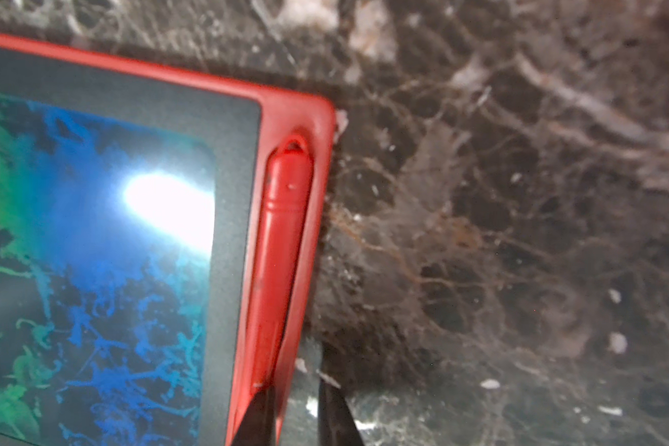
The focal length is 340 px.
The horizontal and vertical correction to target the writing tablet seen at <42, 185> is 6 cm to the left and 6 cm up.
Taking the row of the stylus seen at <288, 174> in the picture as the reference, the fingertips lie below it.
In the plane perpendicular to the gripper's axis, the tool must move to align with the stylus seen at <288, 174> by 0 cm to the left and 6 cm up.
